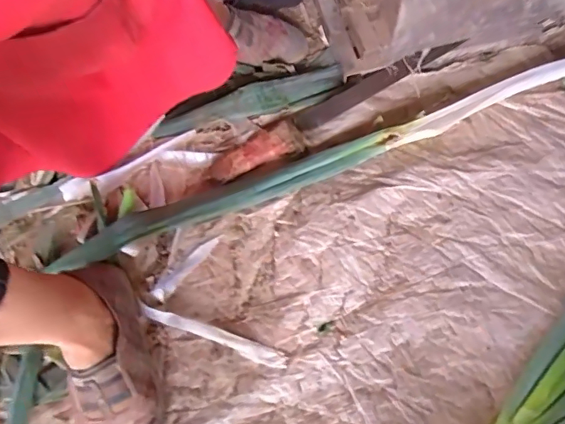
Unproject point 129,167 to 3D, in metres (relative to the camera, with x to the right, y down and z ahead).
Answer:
(-0.203, -0.060, 0.640)

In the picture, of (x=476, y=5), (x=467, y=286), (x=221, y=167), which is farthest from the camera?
(x=221, y=167)

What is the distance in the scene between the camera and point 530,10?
0.495 meters

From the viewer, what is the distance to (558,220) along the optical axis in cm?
61.1

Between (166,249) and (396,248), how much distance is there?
0.289m

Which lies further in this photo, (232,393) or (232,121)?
(232,121)

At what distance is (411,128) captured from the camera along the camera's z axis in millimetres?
643

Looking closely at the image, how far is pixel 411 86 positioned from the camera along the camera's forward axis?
2.295 feet

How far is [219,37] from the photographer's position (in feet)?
1.715

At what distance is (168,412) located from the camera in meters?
0.533

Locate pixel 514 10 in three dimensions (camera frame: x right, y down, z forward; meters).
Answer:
(0.238, -0.206, 0.479)

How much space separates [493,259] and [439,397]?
0.182 m

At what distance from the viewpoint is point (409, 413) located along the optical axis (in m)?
0.518

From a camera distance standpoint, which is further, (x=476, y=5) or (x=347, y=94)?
(x=347, y=94)

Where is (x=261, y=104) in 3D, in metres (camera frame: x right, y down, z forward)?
(-0.029, -0.150, 0.663)

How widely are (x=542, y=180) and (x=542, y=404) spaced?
0.943ft

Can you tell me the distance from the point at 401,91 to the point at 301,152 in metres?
0.181

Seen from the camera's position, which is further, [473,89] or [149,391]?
[473,89]

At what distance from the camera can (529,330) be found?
1.816 feet

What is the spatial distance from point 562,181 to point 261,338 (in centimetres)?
44.6

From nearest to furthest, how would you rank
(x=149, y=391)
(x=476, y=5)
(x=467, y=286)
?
1. (x=476, y=5)
2. (x=149, y=391)
3. (x=467, y=286)

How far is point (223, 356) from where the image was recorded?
0.553 metres

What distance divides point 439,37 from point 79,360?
19.49 inches
